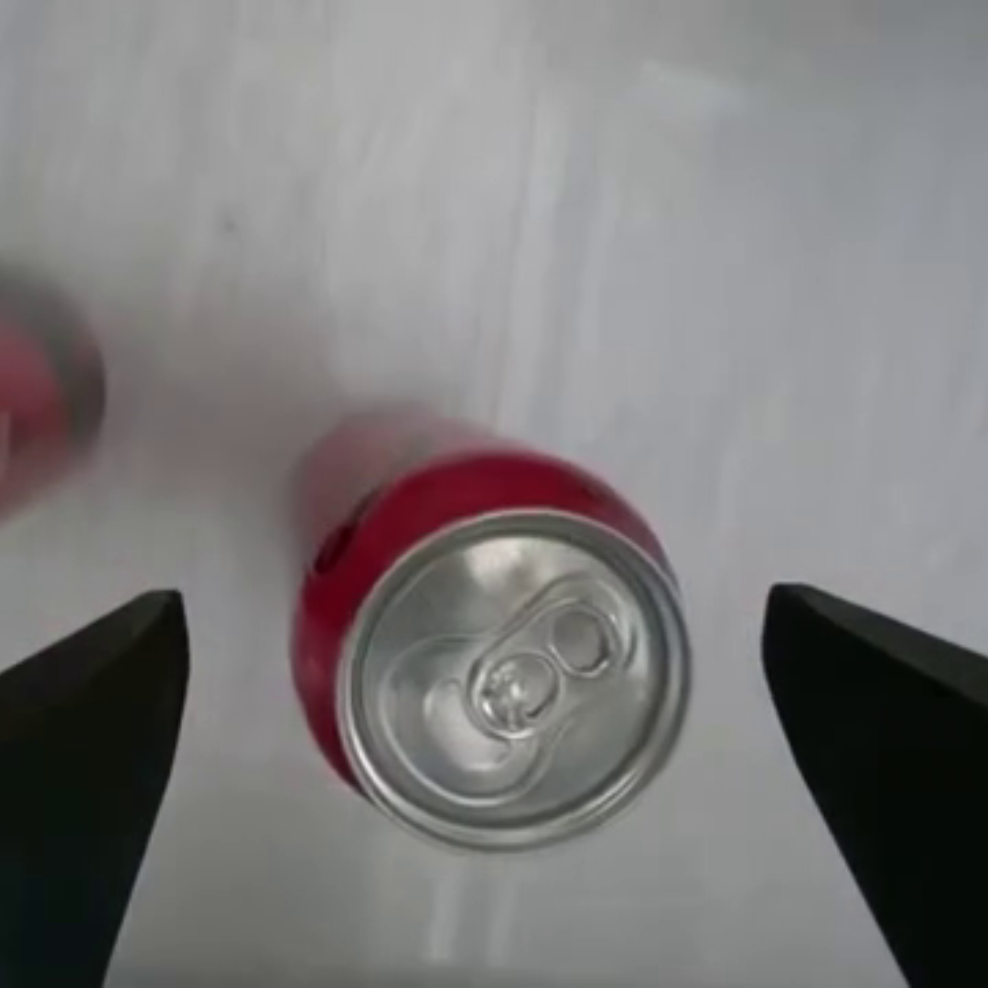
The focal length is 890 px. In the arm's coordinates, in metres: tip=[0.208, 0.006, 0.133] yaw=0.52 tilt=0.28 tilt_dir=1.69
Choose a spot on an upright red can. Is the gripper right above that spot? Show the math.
Upright red can: at (495, 646)
Spot straight below the gripper: (451, 615)
Error right in the image ~ 0.006 m
Error up in the image ~ -0.005 m
Image right, in the arm's axes = (cos(yaw), sin(yaw)) = (cos(0.52), sin(0.52)) = (0.868, 0.497)
Image up, in the arm's axes = (-sin(yaw), cos(yaw)) = (-0.497, 0.868)
Move = error right * image right + error up * image up = 0.006 * (0.868, 0.497) + (-0.005) * (-0.497, 0.868) = (0.008, -0.001) m
New position = tip + move = (0.208, 0.006) + (0.008, -0.001) = (0.216, 0.005) m
Length of the move = sqrt(0.008**2 + (-0.001)**2) = 0.008 m
Lined up (within 0.02 m)? 0.008 < 0.02, so yes
